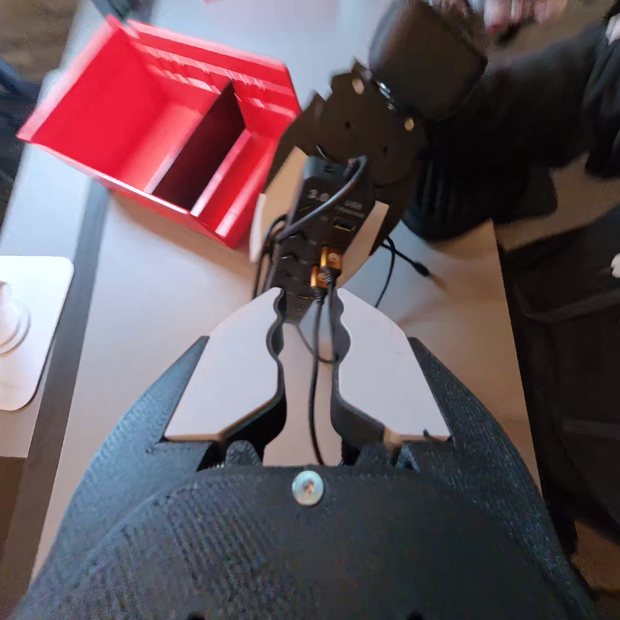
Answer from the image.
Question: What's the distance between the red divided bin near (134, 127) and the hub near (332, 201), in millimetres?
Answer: 475 millimetres

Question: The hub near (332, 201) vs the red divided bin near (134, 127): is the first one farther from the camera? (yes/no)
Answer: no

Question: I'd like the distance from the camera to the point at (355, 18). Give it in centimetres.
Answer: 44.5 centimetres

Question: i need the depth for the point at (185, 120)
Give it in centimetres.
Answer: 44.0 centimetres

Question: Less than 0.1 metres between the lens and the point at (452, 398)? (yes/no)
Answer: yes

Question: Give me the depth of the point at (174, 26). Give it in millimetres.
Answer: 525 millimetres

